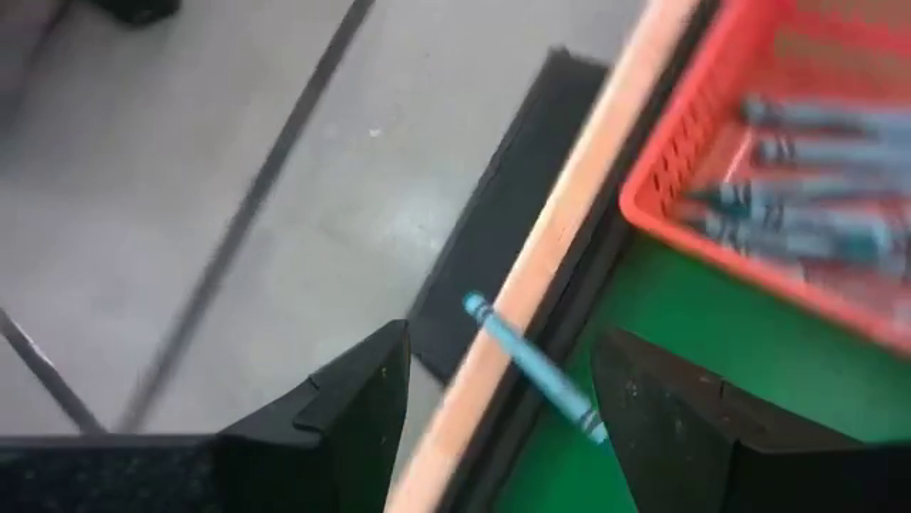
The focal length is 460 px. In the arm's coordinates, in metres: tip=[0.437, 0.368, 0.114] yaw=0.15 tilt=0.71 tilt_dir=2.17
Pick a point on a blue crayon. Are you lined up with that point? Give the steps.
Blue crayon: at (545, 375)
Spot straight below the gripper: (564, 363)
Gap right in the picture ≈ -0.007 m
Gap up in the picture ≈ -0.005 m
Picture right, in the arm's axes = (cos(yaw), sin(yaw)) = (cos(0.15), sin(0.15)) = (0.989, 0.149)
Picture up, in the arm's axes = (-sin(yaw), cos(yaw)) = (-0.149, 0.989)
Move = gap right × picture right + gap up × picture up = -0.007 × (0.989, 0.149) + (-0.005) × (-0.149, 0.989) = (-0.006, -0.006) m
New position = tip + move = (0.437, 0.368) + (-0.006, -0.006) = (0.431, 0.362) m
Length of the move = √((-0.006)² + (-0.006)²) = 0.008 m
Lined up (within 0.02 m)? 0.008 < 0.02, so yes
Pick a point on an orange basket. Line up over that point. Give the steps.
Orange basket: at (792, 49)
Spot straight below the gripper: (564, 363)
Gap right in the picture ≈ 0.101 m
Gap up in the picture ≈ 0.121 m
Picture right, in the arm's axes = (cos(yaw), sin(yaw)) = (cos(0.15), sin(0.15)) = (0.989, 0.149)
Picture up, in the arm's axes = (-sin(yaw), cos(yaw)) = (-0.149, 0.989)
Move = gap right × picture right + gap up × picture up = 0.101 × (0.989, 0.149) + 0.121 × (-0.149, 0.989) = (0.082, 0.135) m
New position = tip + move = (0.437, 0.368) + (0.082, 0.135) = (0.519, 0.503) m
Length of the move = √(0.082² + 0.135²) = 0.158 m
Lined up already (within 0.02 m)? 0.158 ≥ 0.02, so no
